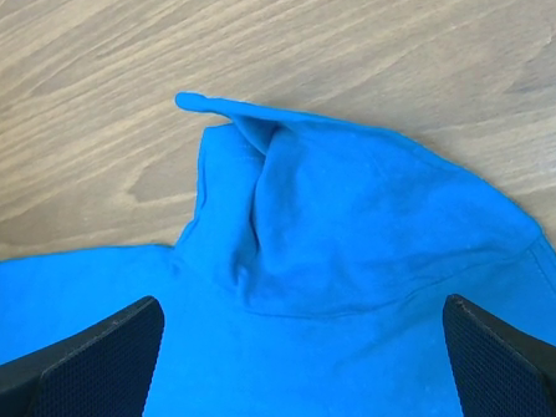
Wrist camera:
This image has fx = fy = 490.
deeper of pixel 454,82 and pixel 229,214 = pixel 229,214
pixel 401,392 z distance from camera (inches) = 9.4
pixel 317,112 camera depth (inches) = 10.5
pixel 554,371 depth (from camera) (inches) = 3.2
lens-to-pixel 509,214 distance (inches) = 8.3
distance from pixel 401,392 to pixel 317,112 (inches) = 6.0
